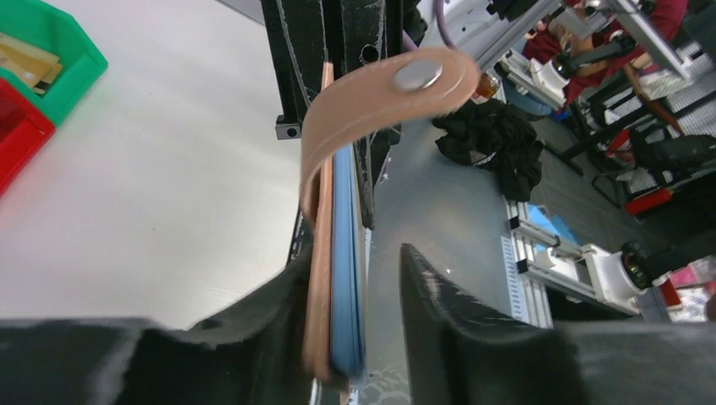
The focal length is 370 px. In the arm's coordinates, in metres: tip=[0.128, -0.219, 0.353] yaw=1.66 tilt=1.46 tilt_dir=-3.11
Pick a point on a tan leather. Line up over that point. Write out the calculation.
Tan leather: at (361, 105)
Spot straight below the gripper: (211, 366)
Error right in the image ≈ -0.040 m (as if seen from straight overhead; perspective puts the point's pixel right of the landing spot)
Error up in the image ≈ -0.009 m (as if seen from straight overhead; perspective puts the point's pixel above the landing spot)
Image right, in the arm's axes = (cos(yaw), sin(yaw)) = (cos(1.66), sin(1.66)) = (-0.089, 0.996)
Image up, in the arm's axes = (-sin(yaw), cos(yaw)) = (-0.996, -0.089)
Move = error right · image right + error up · image up = -0.040 · (-0.089, 0.996) + (-0.009) · (-0.996, -0.089) = (0.013, -0.039) m
Goal = tip + move = (0.128, -0.219) + (0.013, -0.039) = (0.141, -0.258) m
Distance to move = √(0.013² + (-0.039)²) = 0.041 m
Lined up before moving (within 0.02 m)? 0.041 ≥ 0.02, so no
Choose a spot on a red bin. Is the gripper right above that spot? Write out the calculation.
Red bin: at (25, 126)
Spot straight below the gripper: (211, 366)
Error right in the image ≈ -0.239 m
Error up in the image ≈ 0.209 m
Image right, in the arm's axes = (cos(yaw), sin(yaw)) = (cos(1.66), sin(1.66)) = (-0.089, 0.996)
Image up, in the arm's axes = (-sin(yaw), cos(yaw)) = (-0.996, -0.089)
Move = error right · image right + error up · image up = -0.239 · (-0.089, 0.996) + 0.209 · (-0.996, -0.089) = (-0.187, -0.257) m
Goal = tip + move = (0.128, -0.219) + (-0.187, -0.257) = (-0.059, -0.476) m
Distance to move = √((-0.187)² + (-0.257)²) = 0.318 m
Lined up (within 0.02 m)? 0.318 ≥ 0.02, so no
